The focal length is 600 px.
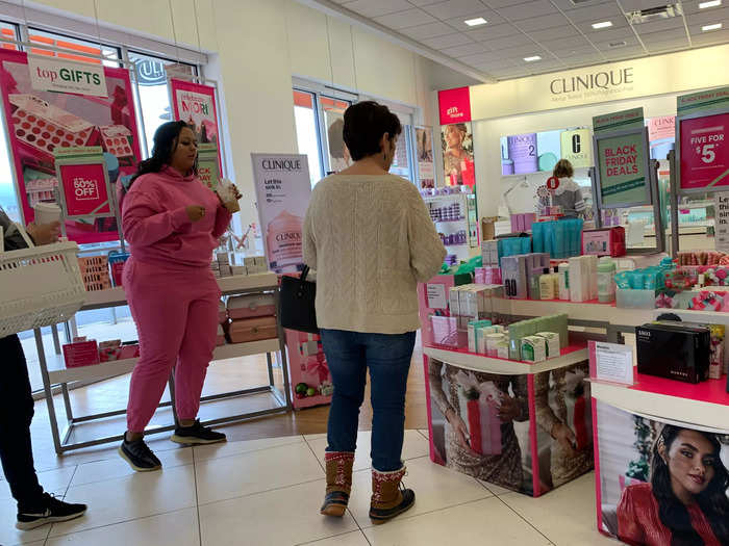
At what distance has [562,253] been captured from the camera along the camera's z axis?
309 cm

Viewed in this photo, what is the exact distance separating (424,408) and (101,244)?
11.7ft

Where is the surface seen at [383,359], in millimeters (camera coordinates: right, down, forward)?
(72, 323, 2229)

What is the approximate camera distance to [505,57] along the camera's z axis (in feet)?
31.2

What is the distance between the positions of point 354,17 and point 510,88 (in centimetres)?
498

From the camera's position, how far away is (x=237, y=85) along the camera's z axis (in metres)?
6.80

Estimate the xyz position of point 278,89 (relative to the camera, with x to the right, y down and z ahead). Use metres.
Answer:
(-1.08, -2.29, 7.45)

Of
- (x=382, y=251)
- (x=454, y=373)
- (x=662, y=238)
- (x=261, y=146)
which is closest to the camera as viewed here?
(x=382, y=251)

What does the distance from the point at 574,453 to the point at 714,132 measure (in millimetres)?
1777

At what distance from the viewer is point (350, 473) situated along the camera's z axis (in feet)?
7.98

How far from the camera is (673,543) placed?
1.91 metres

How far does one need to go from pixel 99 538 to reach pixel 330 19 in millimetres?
7823

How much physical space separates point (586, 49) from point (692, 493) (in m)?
8.91

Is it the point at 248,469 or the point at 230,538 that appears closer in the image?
the point at 230,538

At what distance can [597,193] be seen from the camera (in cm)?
350

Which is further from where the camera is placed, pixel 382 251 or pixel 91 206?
pixel 91 206

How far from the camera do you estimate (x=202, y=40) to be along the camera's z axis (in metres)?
6.39

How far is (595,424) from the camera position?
211cm

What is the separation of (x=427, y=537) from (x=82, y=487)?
6.01 feet

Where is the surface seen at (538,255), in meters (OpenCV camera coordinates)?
(0.85, -0.09, 2.91)

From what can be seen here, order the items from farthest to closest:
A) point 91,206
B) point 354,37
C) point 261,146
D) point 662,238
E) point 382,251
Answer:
1. point 354,37
2. point 261,146
3. point 91,206
4. point 662,238
5. point 382,251

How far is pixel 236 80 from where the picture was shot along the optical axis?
679 centimetres

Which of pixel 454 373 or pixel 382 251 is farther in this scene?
pixel 454 373
